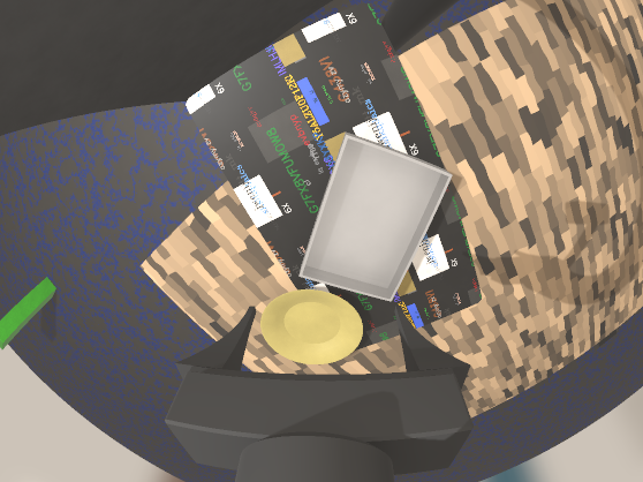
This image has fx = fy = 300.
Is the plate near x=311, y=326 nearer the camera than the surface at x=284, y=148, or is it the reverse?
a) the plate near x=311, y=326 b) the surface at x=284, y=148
b
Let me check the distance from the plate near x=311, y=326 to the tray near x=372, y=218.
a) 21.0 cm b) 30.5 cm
a
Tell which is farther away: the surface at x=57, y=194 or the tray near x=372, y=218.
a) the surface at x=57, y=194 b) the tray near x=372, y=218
a
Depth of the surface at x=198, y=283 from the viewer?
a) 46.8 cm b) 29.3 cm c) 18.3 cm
a
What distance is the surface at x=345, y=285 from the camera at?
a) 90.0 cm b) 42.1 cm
b
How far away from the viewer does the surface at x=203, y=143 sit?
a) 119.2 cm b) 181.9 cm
a
